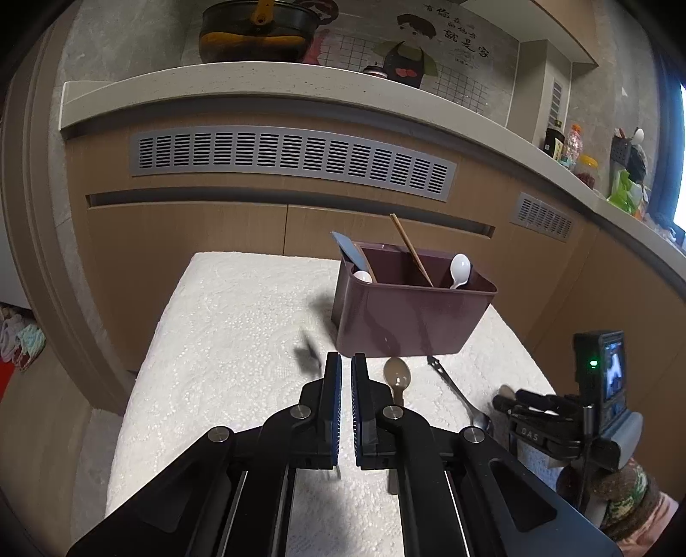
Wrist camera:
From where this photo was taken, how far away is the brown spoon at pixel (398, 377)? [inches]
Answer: 11.1 inches
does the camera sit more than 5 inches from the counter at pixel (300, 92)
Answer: yes
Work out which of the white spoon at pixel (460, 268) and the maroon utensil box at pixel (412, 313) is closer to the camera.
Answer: the maroon utensil box
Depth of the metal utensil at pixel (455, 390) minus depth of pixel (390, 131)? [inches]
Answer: -4.0 inches
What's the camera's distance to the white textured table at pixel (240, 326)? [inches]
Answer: 11.9 inches
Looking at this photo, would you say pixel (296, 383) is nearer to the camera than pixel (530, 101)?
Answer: yes
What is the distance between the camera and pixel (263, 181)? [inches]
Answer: 15.4 inches
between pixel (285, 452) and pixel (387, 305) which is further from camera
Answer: pixel (387, 305)
